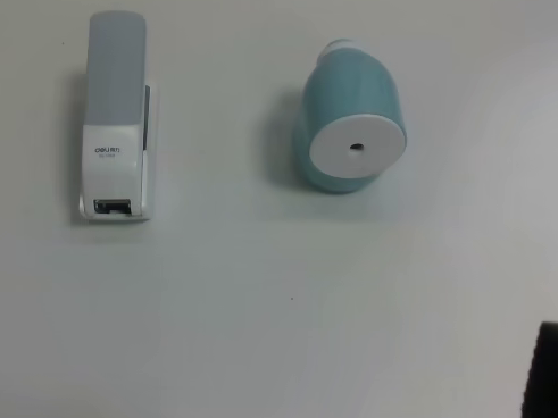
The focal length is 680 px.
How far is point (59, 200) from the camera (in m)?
0.47
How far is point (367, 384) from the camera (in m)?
0.39
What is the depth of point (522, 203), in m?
0.47
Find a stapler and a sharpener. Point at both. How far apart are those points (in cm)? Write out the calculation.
Stapler: pixel (115, 116), depth ≈ 43.1 cm
Sharpener: pixel (352, 118), depth ≈ 40.0 cm
Offset across the image ≈ 14.4 cm
Depth offset = 43.1 - 40.0 = 3.1 cm
Distance = √(offset across the image² + depth offset²) = √(14.4² + 3.1²) = 14.7 cm
